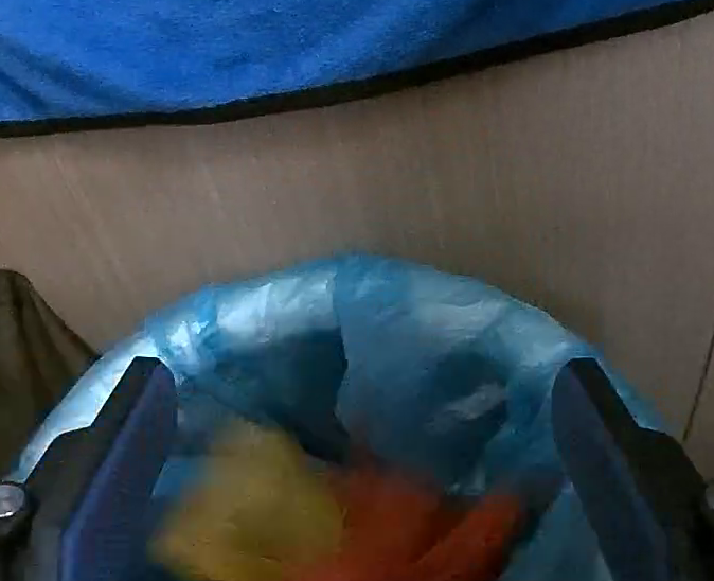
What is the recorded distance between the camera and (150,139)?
10.04 inches

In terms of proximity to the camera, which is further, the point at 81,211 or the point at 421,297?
the point at 81,211

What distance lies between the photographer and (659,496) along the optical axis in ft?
0.259

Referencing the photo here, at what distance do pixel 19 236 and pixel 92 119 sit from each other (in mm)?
107

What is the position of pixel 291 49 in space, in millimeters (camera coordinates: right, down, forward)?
(-22, -80, 207)

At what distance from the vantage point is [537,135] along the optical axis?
23.3 centimetres

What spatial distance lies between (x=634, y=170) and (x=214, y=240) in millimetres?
182

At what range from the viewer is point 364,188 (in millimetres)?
259

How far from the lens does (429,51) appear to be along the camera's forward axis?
0.664ft

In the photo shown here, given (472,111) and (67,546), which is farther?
(472,111)

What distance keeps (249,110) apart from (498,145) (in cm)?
9.4

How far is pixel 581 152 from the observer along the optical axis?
0.236 metres

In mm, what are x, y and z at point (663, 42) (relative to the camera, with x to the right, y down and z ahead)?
(109, -84, 200)

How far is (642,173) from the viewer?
0.783 feet

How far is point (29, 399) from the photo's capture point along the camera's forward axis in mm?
308

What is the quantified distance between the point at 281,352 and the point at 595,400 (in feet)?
0.593

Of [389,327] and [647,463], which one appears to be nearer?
[647,463]

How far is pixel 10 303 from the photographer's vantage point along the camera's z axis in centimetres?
31.7

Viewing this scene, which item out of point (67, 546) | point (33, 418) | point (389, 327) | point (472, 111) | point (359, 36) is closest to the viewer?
point (67, 546)

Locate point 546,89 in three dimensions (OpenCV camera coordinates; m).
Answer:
(0.068, -0.071, 0.220)

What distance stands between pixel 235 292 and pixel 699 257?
8.07 inches

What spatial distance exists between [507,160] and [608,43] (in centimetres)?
6.0

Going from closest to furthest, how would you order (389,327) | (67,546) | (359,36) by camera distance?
(67,546) < (359,36) < (389,327)
